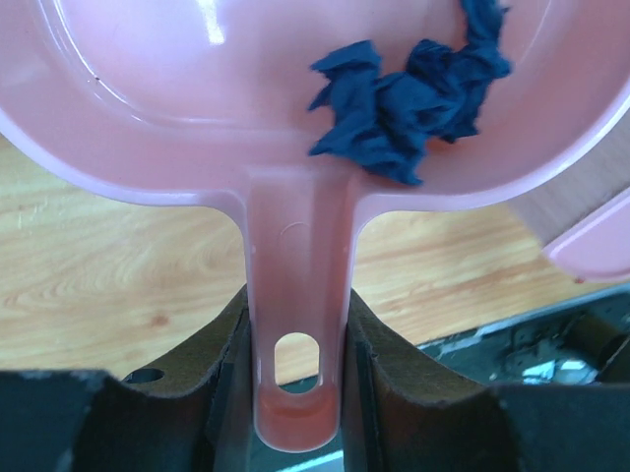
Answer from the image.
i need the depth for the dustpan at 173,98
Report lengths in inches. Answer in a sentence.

The distance between the lens and the dustpan at 173,98 is 4 inches.

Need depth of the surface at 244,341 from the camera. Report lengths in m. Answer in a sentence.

Along the camera's viewing axis, the surface at 244,341 is 0.10 meters out.

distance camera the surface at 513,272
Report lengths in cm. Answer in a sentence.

Looking through the camera, the surface at 513,272 is about 53 centimeters away.

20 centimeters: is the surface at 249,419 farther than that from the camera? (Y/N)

N.

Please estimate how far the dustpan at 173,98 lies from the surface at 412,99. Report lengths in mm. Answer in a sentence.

In the real scene, the dustpan at 173,98 and the surface at 412,99 are separated by 62 millimeters, point to point.

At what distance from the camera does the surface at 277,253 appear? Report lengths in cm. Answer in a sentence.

From where the picture was taken, the surface at 277,253 is about 10 centimeters away.

